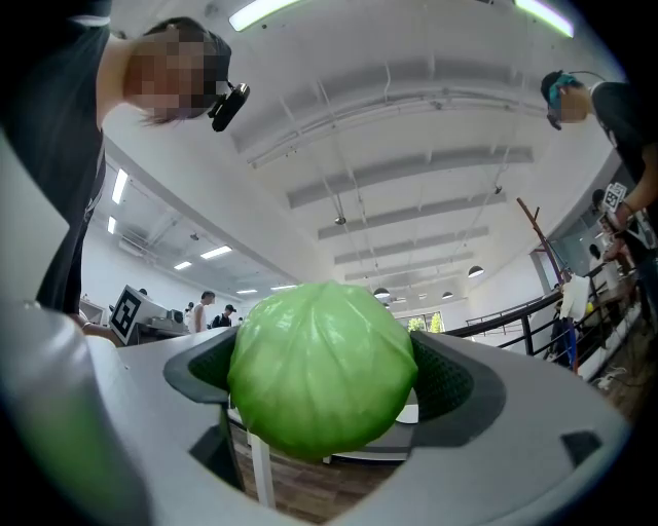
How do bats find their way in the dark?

Many bats make high-pitched calls and listen for the echoes.

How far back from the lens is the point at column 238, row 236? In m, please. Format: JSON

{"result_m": 1.90}

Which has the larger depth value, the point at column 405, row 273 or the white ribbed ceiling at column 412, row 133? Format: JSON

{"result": "point at column 405, row 273"}

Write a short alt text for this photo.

Gripper holding a green cabbage-like object indoors

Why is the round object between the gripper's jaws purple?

It's green, not purple.

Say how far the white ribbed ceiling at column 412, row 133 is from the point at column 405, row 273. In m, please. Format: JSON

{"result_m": 5.73}

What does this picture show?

A gripper holds a round, green, cabbage-like object in a bright room with a white ceiling, with several people around.

